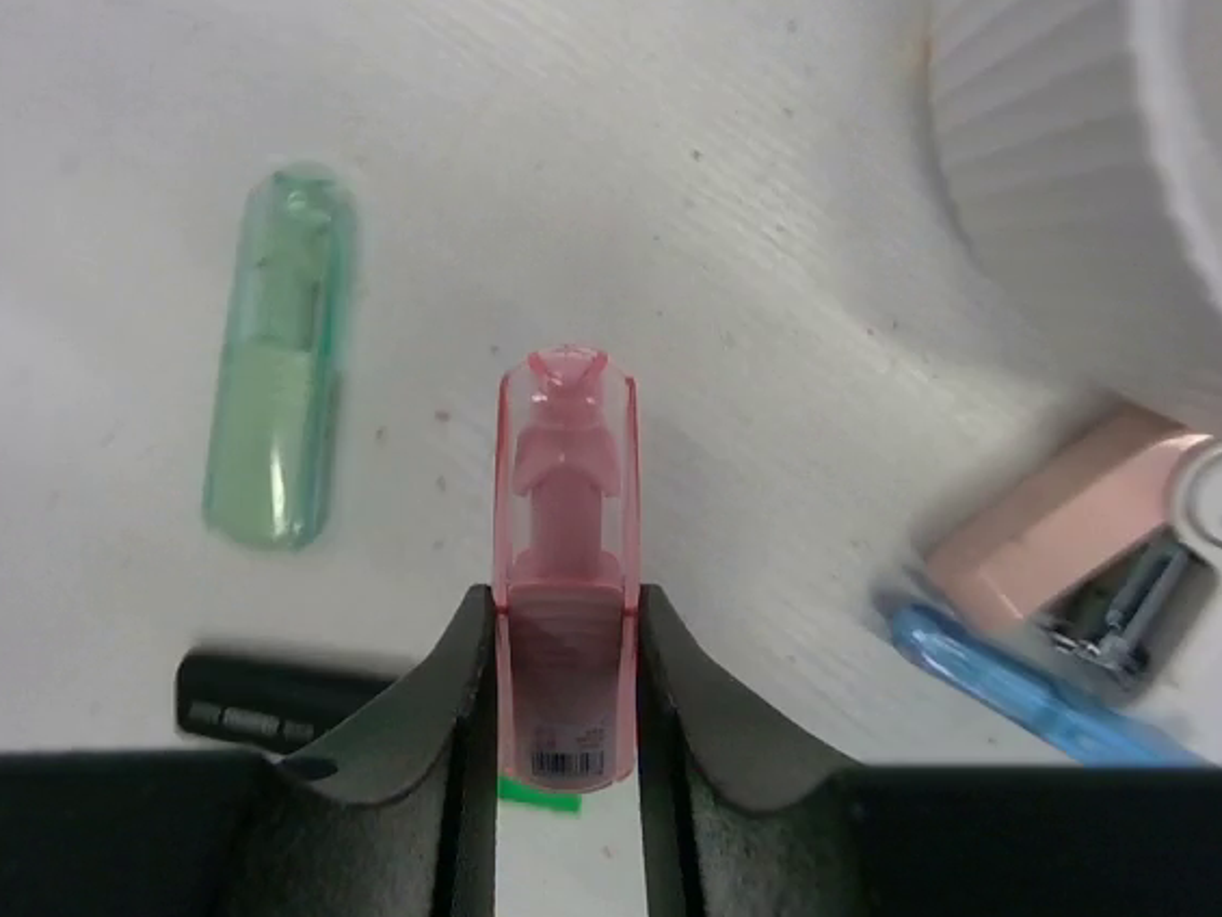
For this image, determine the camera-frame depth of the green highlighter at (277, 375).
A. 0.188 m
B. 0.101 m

A

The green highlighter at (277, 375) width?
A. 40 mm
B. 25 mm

B

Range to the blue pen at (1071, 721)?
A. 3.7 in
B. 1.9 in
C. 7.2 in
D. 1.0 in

C

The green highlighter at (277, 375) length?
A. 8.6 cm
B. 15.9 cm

A

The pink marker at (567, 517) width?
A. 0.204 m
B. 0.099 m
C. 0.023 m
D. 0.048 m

C

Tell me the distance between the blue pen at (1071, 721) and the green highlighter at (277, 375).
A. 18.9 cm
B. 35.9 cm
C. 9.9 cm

A

